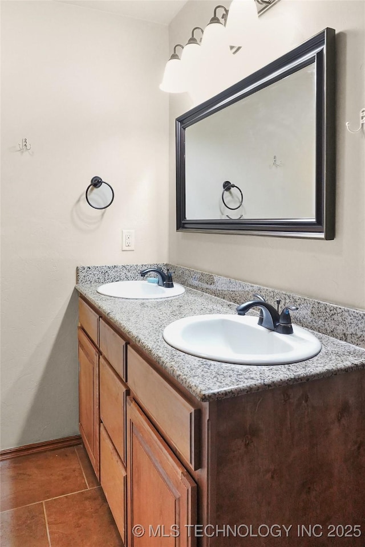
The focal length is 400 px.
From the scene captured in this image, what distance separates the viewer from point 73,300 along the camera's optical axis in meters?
2.21

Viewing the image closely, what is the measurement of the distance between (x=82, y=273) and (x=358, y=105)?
1.59 meters

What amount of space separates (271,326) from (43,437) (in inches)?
63.9

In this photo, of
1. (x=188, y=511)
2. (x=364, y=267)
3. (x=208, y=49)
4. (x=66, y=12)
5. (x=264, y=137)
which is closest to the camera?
(x=188, y=511)

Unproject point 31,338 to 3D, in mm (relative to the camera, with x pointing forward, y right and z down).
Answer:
(2131, -815, 351)

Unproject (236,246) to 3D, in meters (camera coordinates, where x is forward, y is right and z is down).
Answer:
(1.69, 0.23, -0.12)

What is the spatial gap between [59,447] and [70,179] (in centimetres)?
148

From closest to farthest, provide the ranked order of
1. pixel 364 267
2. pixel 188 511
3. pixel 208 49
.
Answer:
pixel 188 511, pixel 364 267, pixel 208 49

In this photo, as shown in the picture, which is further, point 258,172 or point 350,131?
point 258,172

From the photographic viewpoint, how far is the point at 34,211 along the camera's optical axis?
6.84 feet

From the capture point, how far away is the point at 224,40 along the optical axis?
165 centimetres

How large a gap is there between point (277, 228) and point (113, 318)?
661 millimetres

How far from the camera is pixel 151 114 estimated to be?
7.66ft

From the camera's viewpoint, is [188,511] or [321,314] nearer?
[188,511]

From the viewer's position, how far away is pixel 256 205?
153 cm

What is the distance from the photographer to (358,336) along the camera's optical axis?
1070 millimetres

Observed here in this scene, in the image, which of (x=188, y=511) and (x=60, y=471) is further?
(x=60, y=471)

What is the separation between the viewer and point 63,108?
2119 mm

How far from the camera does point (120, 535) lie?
1534 mm

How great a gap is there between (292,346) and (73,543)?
1210 mm

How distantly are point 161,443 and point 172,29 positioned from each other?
2.22 metres

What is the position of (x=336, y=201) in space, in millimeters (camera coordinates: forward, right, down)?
(1161, 452, -212)

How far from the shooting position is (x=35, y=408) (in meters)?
2.17
